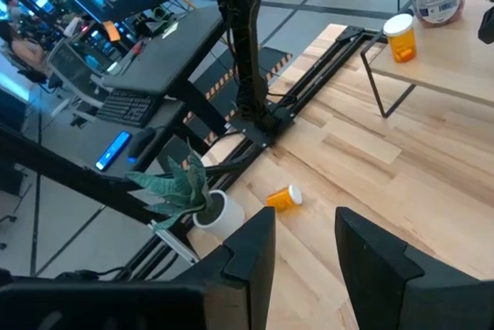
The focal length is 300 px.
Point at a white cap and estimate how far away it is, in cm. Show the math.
Pixel: (397, 26)
Opposite edges: (384, 31), (411, 18)
Size in pixels = sqrt((411 - 384)^2 + (31 - 18)^2) = 30 px
True size: about 4.5 cm
Depth = focal length * true size / size in pixels = 300 * 4.5 / 30 = 45.0 cm
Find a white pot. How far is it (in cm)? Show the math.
Pixel: (229, 221)
Opposite edges: (209, 232), (232, 199)
Size in pixels = sqrt((232 - 209)^2 + (232 - 199)^2) = 40 px
True size: about 8.8 cm
Depth = focal length * true size / size in pixels = 300 * 8.8 / 40 = 66.0 cm
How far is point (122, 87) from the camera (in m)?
1.223
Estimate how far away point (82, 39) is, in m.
2.811
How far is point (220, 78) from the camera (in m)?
2.639
